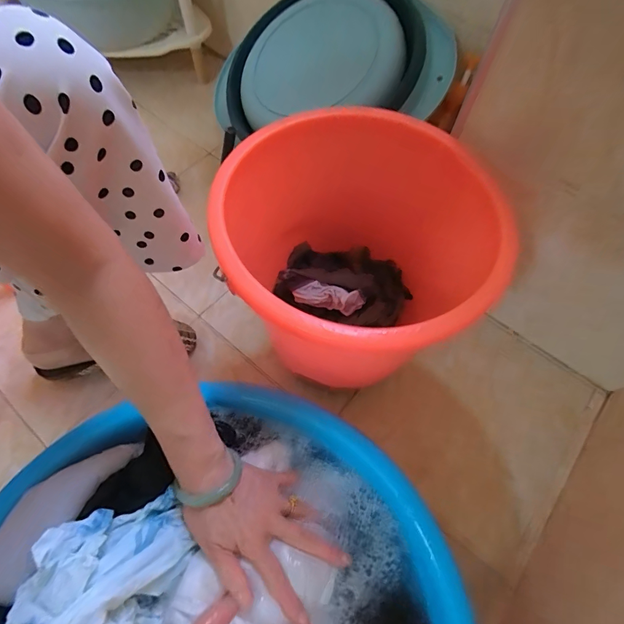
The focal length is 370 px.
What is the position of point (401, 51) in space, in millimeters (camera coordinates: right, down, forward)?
(141, -411, 583)

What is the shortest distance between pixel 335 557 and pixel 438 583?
0.102 metres

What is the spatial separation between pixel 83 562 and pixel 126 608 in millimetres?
60

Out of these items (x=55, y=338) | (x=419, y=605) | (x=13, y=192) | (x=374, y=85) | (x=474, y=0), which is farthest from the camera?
(x=374, y=85)

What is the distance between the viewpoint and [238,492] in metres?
0.362

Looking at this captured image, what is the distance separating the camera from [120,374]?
30.9 centimetres

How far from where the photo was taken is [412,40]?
53.8 centimetres

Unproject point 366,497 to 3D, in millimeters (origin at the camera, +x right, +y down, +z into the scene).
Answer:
(60, 203, 403)

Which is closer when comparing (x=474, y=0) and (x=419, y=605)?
(x=419, y=605)

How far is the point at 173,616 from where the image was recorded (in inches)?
13.01

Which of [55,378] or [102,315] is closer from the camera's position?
[102,315]

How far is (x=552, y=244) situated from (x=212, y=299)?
1.804ft

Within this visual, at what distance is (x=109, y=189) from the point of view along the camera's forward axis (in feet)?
1.183

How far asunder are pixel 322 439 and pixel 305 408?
4.3cm

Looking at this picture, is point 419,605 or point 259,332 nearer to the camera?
point 419,605

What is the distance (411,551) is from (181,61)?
111.6 centimetres

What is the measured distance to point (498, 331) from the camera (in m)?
0.660

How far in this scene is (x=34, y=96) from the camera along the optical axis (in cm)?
26.9

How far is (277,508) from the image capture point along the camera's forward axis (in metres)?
0.379

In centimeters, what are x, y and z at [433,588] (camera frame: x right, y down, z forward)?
(11.9, 27.0, 36.0)

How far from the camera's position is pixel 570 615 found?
39.4 centimetres

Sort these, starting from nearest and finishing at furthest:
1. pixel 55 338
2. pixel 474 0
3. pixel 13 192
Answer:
pixel 13 192
pixel 55 338
pixel 474 0

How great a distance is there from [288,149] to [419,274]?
280 mm
